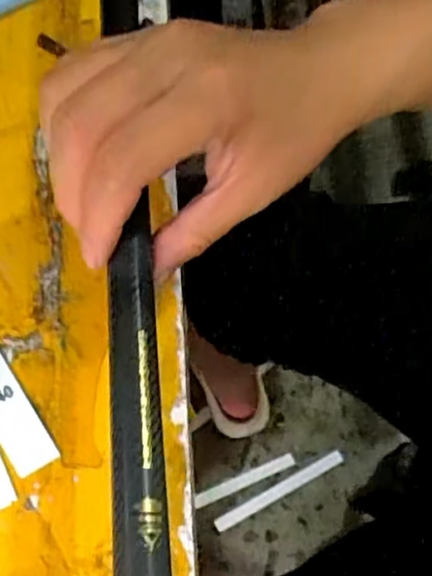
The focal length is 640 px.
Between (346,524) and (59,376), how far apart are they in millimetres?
765

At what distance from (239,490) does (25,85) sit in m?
0.718

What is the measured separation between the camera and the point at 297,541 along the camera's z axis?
910 millimetres

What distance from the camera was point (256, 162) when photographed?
257 mm

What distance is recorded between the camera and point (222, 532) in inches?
35.70

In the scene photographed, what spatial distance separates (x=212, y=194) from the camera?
0.261 metres

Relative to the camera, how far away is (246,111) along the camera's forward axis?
0.239 meters

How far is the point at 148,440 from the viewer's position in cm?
21.5

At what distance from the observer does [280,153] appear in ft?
0.863

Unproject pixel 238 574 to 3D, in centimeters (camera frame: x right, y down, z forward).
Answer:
(3.4, 42.4, 87.8)

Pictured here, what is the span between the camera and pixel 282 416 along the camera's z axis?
0.979m

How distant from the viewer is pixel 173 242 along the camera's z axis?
0.262 m

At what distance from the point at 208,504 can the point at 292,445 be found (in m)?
0.159

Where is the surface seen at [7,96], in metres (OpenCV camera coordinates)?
(-0.106, -0.094, 0.358)

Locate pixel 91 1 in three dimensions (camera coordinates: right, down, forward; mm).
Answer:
(-64, -144, 375)
